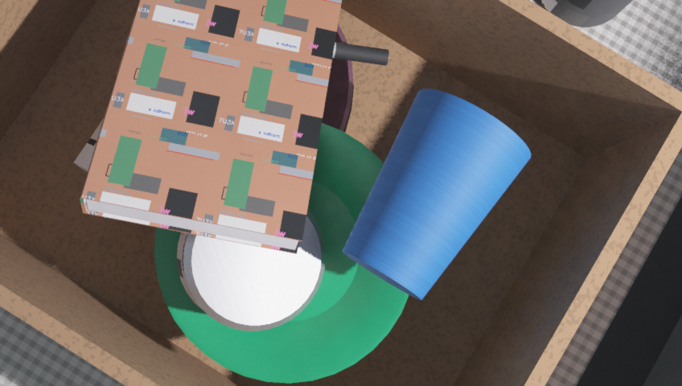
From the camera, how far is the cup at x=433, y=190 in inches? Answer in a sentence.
Relative to the camera, the cup at x=433, y=190 sits at a depth of 17.7 in.
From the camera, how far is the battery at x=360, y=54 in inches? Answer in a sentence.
Relative to the camera, the battery at x=360, y=54 sits at a depth of 21.3 in.
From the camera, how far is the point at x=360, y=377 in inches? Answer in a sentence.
Relative to the camera, the point at x=360, y=377 sits at a depth of 24.2 in.
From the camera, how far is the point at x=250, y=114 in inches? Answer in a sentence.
Relative to the camera, the point at x=250, y=114 sits at a depth of 19.0 in.
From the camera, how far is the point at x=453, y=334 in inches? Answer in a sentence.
Relative to the camera, the point at x=453, y=334 sits at a depth of 24.5 in.
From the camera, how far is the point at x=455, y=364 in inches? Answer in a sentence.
Relative to the camera, the point at x=455, y=364 sits at a depth of 24.4 in.
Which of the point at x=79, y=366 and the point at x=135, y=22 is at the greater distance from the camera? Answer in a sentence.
Between the point at x=135, y=22 and the point at x=79, y=366, the one that lies farther from the camera is the point at x=79, y=366.
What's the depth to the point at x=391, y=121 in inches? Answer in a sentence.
The point at x=391, y=121 lies at roughly 25.1 in from the camera.
